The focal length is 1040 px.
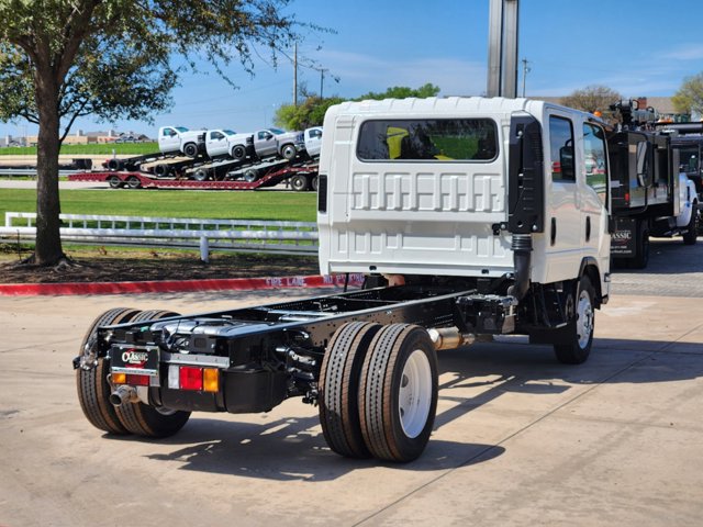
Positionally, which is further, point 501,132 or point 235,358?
point 501,132

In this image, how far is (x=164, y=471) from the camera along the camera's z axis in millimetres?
6625

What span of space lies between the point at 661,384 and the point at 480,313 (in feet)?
6.37

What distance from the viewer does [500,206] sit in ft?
30.4

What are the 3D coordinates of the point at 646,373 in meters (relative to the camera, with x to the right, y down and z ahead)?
(2.86, 1.07, 10.13)

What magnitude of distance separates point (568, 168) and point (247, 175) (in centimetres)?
4134

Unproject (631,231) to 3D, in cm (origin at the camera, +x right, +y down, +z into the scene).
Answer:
(553, -64, 2066)

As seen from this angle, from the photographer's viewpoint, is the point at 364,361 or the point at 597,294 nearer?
the point at 364,361

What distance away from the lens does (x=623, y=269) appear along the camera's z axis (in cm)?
2112

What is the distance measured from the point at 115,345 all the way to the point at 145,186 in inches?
1820

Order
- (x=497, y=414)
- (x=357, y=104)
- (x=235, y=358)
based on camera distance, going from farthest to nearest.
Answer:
(x=357, y=104), (x=497, y=414), (x=235, y=358)

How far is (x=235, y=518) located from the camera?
5.69 meters

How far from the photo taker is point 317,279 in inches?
695

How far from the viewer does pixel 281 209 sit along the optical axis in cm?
3556

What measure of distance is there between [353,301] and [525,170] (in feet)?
6.18

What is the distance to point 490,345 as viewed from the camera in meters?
12.0

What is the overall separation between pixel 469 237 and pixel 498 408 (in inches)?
67.4

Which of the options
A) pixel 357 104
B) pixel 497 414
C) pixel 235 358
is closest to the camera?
pixel 235 358

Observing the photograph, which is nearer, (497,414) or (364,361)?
(364,361)

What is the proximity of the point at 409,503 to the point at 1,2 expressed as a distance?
38.7 ft

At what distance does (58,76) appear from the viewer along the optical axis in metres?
18.4

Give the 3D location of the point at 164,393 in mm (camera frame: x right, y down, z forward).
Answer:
(-1178, 818, 6570)

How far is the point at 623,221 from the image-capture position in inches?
811
